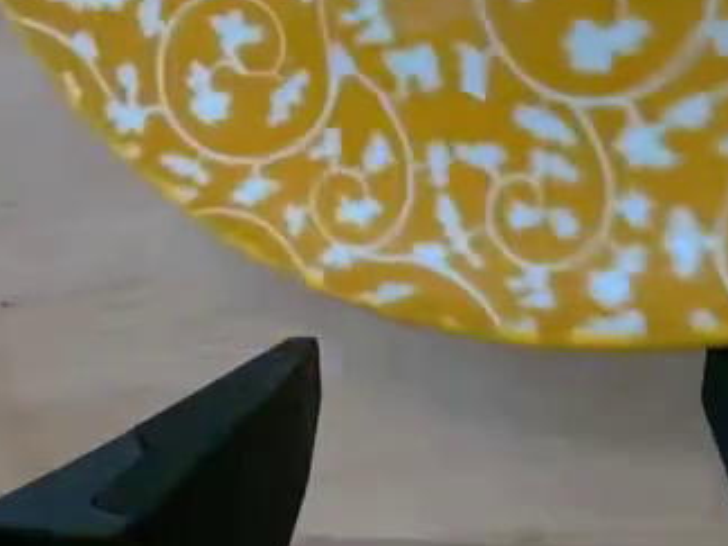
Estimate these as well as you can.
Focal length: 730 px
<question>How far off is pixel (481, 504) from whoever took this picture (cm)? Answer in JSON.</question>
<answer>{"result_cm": 15.0}</answer>
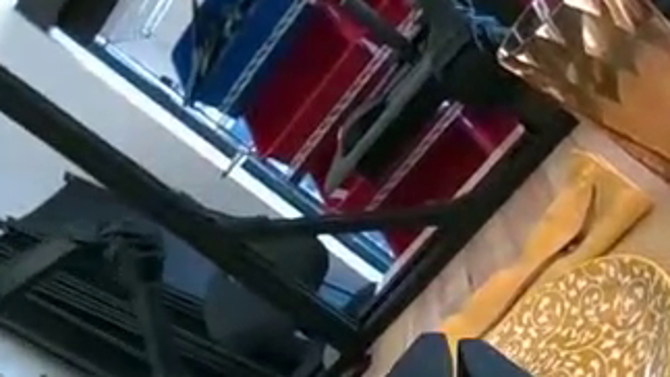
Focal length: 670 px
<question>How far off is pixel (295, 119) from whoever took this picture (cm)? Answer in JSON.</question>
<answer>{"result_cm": 249.4}</answer>
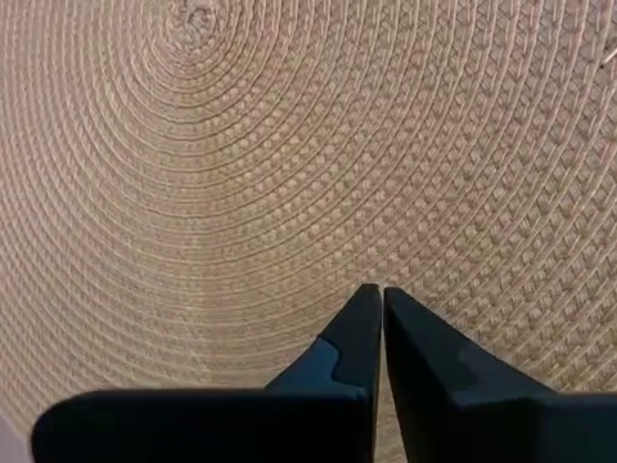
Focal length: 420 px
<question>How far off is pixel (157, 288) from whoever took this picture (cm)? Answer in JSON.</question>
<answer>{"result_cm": 15.8}</answer>
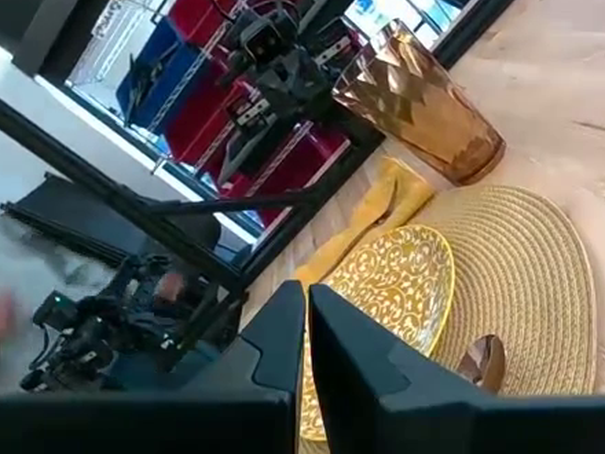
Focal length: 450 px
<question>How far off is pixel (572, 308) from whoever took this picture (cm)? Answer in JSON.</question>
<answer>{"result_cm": 27.2}</answer>
